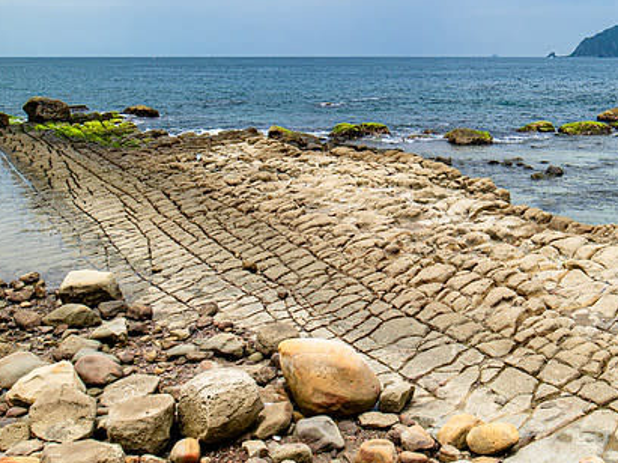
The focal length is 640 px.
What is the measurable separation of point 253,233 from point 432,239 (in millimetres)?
4594

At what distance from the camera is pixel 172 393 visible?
26.4 feet

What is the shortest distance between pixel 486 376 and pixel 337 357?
207 centimetres

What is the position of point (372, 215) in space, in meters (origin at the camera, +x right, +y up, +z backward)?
(1.47, 0.37, -14.55)

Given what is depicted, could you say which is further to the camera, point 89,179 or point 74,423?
point 89,179

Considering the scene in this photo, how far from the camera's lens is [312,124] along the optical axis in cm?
4523

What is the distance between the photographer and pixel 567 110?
51.6 m

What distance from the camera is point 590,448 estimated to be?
6.50 meters

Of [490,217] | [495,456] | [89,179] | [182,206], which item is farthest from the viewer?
[89,179]

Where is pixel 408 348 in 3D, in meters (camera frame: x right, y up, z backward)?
(1.46, -1.68, -9.31)

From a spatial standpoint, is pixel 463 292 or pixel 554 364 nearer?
pixel 554 364

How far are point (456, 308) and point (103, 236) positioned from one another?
987 cm

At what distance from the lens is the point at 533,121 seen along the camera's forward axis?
1724 inches

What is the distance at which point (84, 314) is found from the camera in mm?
10931

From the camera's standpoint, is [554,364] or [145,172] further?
[145,172]

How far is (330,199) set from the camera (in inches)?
648

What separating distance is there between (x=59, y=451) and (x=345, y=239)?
8.00 meters

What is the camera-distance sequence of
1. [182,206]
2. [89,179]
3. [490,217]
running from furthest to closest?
1. [89,179]
2. [182,206]
3. [490,217]

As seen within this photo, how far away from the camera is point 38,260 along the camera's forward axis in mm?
15008

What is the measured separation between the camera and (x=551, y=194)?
66.8 ft

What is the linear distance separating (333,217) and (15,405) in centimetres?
817

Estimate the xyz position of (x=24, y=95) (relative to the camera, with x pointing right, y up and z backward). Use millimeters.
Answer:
(-31053, 15377, -75917)

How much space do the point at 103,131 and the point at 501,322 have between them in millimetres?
33299
